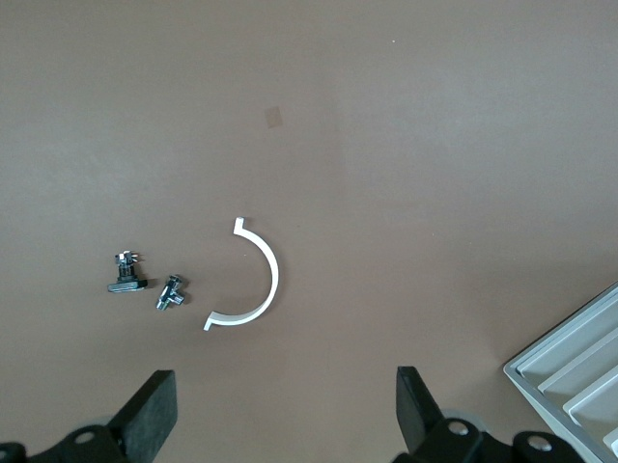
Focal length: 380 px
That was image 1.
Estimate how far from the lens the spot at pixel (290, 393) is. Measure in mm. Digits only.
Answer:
644
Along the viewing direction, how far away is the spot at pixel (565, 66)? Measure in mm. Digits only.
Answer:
560
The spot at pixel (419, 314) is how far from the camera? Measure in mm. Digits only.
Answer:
621
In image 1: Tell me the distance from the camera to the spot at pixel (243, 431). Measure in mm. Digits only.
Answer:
656
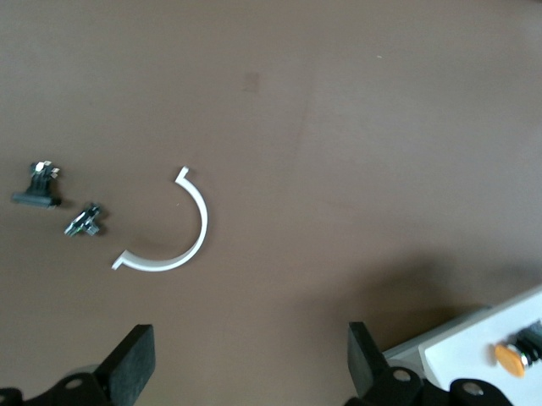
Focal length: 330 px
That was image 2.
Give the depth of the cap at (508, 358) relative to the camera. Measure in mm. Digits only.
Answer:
407
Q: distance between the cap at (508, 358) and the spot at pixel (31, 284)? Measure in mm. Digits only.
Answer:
684
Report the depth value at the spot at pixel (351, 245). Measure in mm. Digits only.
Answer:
589
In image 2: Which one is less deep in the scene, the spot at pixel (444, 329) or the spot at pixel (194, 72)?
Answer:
spot at pixel (194, 72)
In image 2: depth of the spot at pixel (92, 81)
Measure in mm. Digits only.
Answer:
464
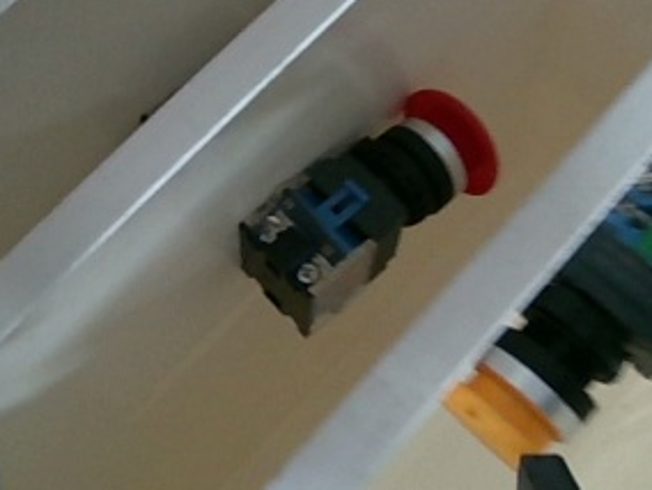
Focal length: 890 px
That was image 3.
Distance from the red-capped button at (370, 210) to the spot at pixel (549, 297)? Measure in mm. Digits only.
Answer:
55
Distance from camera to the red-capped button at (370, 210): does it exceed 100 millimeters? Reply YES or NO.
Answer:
YES
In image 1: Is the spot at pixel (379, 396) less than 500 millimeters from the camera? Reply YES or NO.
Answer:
NO
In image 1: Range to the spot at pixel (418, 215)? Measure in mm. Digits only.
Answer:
597
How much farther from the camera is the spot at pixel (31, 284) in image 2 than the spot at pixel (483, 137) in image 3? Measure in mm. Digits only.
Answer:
237
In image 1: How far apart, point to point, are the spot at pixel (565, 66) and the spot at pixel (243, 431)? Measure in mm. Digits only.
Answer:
791
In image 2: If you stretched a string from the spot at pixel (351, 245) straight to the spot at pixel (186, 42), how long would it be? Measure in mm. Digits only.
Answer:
424
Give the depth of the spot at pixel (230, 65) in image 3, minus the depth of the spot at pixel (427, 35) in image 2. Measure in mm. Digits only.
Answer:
-345
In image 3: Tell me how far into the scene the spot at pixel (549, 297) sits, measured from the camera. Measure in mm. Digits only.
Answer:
235
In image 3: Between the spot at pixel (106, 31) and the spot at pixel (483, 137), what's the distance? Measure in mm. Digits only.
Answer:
117
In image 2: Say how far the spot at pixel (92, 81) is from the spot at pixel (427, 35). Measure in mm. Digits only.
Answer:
522
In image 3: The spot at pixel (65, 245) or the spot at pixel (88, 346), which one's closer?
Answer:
spot at pixel (65, 245)
